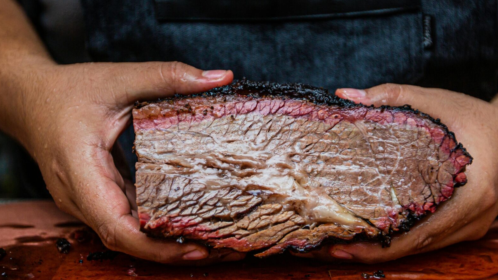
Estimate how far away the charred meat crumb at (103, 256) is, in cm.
48.7
